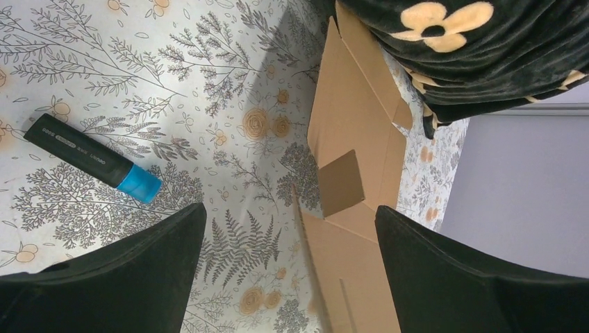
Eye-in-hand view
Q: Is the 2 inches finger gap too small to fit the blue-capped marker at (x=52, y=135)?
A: No
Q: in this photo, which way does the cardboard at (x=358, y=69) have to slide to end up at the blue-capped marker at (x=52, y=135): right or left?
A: Left
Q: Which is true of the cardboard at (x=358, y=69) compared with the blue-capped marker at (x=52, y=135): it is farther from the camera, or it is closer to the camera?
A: Farther
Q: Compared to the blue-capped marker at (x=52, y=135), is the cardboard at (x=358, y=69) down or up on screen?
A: Up
